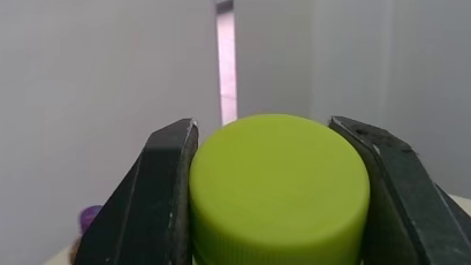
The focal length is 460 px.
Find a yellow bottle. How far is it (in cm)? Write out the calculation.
Position in the image: (281, 184)
Edge pixels: (193, 240), (361, 239)
Span in pixels = sqrt((361 - 193)**2 + (240 - 239)**2) = 168 px
Actual span ~ 2.7 cm
Distance from the camera = focal length * actual span / span in pixels = 460 * 2.7 / 168 = 7.4 cm
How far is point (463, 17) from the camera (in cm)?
82.6
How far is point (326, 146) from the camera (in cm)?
8.0
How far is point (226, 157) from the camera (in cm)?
7.9
